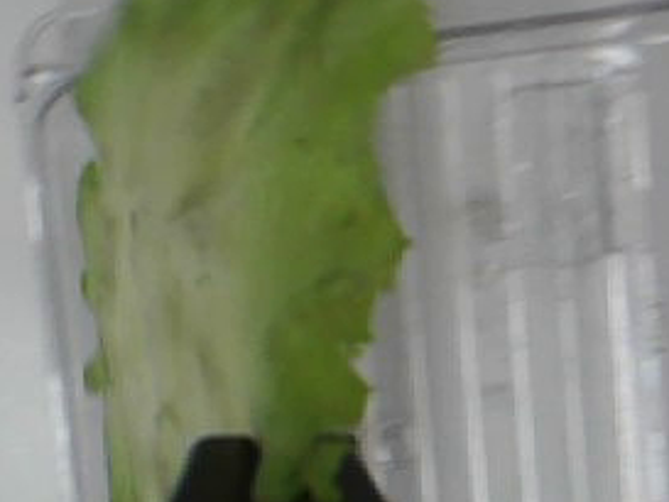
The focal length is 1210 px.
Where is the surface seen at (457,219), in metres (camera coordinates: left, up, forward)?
(-0.026, 0.007, 0.260)

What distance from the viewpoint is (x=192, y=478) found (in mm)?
106

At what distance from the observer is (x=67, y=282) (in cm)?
24.9

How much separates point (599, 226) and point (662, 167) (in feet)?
0.06

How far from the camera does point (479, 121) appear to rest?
0.845 ft

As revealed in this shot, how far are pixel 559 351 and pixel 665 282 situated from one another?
0.089ft

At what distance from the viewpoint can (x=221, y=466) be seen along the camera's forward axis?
4.28 inches

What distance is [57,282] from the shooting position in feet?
0.82

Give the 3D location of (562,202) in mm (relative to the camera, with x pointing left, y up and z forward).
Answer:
(-49, 11, 263)

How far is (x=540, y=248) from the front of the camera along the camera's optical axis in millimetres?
264

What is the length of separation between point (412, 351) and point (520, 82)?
0.06 meters

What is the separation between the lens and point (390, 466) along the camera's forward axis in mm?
266

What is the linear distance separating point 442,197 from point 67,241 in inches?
3.13

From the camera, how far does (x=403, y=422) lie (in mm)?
265

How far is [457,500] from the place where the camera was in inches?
10.62

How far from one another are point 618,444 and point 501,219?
0.06 meters

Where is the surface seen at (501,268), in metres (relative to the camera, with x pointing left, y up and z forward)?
(-0.036, -0.004, 0.263)

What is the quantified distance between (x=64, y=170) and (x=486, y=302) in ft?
0.31
